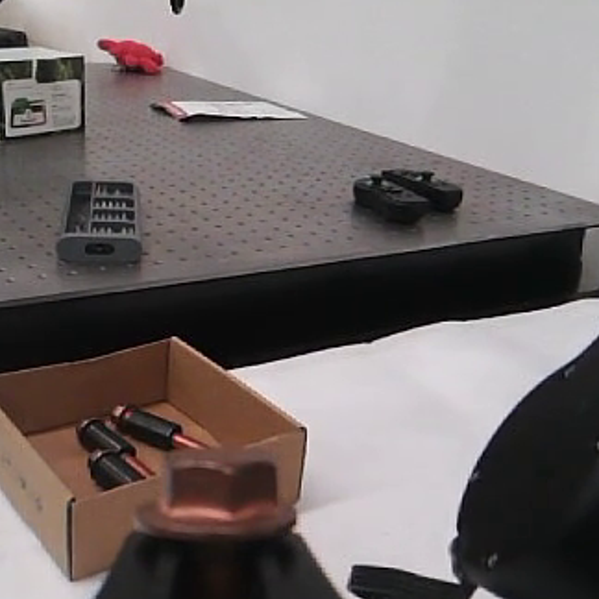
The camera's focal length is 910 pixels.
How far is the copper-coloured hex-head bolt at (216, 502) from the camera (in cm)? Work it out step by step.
Real span ≈ 1.1 cm
Edge pixels: (216, 450), (216, 537)
Apparent span = 537 - 450 = 87 px
Depth = focal length * real span / apparent span = 910 * 1.1 / 87 = 11.5 cm
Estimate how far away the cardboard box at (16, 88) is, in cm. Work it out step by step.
Real span ≈ 10.1 cm
Edge pixels: (16, 48), (16, 137)
Apparent span = 137 - 48 = 89 px
Depth = focal length * real span / apparent span = 910 * 10.1 / 89 = 103.3 cm
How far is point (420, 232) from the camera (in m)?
0.846
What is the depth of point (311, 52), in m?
1.329
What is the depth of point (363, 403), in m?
0.641
